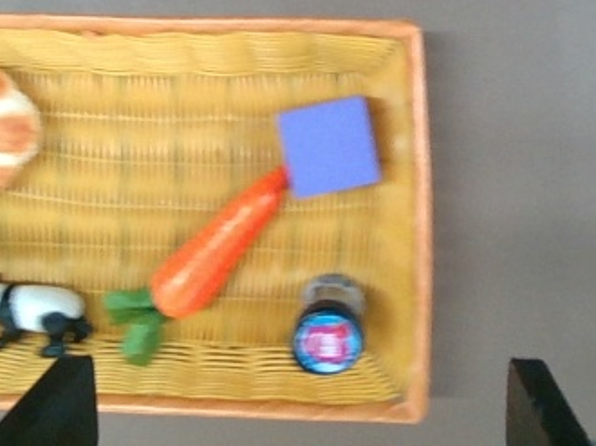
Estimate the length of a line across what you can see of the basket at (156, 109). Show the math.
Real size ≈ 28.1 cm
Edge pixels: (140, 412), (145, 19)
Size in pixels = √((145 - 140)² + (412 - 19)²) = 393 px
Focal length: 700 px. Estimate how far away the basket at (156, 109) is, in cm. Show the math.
Distance = focal length × real size / size in pixels = 700 × 28.1 / 393 = 50.1 cm
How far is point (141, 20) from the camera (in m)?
0.482
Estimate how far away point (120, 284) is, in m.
0.555
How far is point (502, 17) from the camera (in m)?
0.541
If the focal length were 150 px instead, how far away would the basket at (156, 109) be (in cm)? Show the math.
Distance = focal length × real size / size in pixels = 150 × 28.1 / 393 = 10.7 cm
